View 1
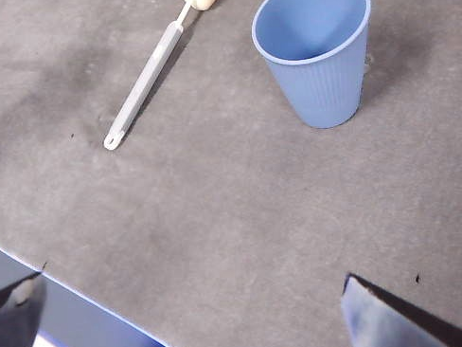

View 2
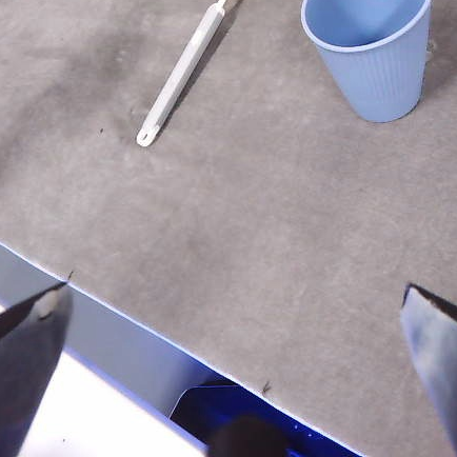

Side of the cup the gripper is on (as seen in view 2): left
